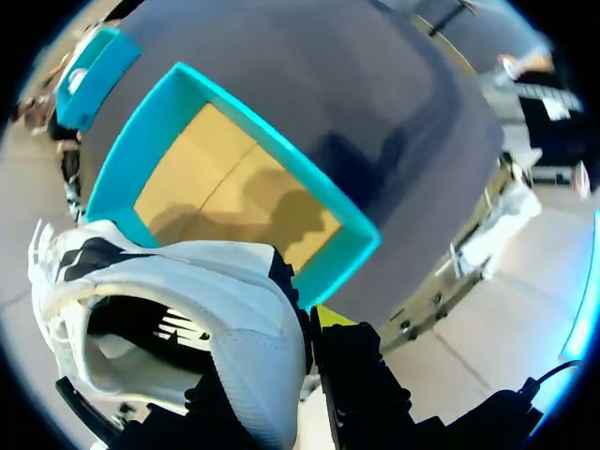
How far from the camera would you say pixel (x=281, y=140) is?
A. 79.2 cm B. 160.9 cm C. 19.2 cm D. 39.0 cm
C
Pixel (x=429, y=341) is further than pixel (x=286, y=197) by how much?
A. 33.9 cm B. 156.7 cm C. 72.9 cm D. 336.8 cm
C
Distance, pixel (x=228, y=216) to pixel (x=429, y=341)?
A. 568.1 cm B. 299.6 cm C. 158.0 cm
C
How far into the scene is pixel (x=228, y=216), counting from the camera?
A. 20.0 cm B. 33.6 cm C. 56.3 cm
B
